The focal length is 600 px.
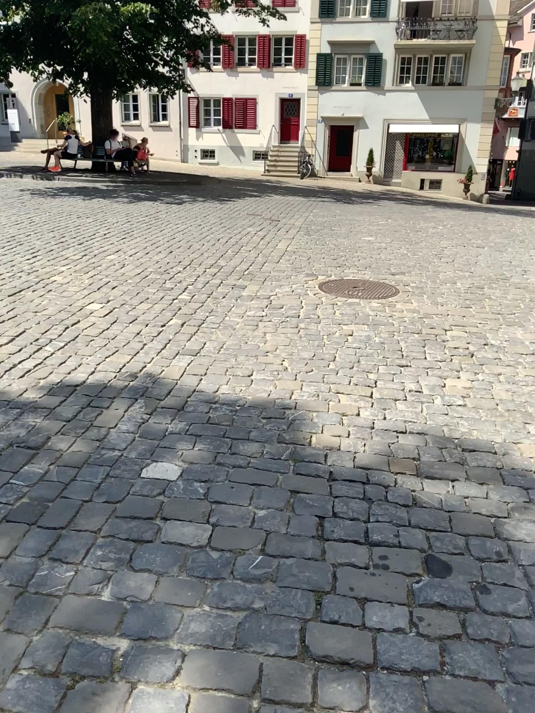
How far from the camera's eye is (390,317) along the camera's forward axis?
477 centimetres

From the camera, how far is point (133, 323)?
14.8 ft

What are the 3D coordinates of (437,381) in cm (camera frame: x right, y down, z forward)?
(104, 17, 367)

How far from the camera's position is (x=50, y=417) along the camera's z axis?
306 centimetres

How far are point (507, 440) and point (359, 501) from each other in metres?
1.02

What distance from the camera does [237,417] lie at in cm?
312

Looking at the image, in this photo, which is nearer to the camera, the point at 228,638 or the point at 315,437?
the point at 228,638

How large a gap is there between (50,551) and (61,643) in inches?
16.9

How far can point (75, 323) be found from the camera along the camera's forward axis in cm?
447

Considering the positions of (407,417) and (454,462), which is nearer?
(454,462)

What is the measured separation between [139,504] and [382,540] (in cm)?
96

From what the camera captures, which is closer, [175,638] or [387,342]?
[175,638]

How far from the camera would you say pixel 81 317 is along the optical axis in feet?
15.1

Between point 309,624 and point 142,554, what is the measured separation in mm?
653

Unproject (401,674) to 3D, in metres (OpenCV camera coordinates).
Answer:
(0.38, 0.91, 1.69)

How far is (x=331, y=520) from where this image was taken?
234 centimetres

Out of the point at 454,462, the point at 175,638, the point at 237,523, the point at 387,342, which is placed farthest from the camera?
the point at 387,342

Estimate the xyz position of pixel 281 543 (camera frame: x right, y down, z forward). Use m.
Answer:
(0.05, 0.70, 2.20)

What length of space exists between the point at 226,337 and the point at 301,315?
0.80 m

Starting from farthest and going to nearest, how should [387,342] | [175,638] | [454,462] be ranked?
[387,342] → [454,462] → [175,638]

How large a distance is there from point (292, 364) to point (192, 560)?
6.22ft

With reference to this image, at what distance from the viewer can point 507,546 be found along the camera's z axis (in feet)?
7.34

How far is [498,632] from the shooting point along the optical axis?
1.86m
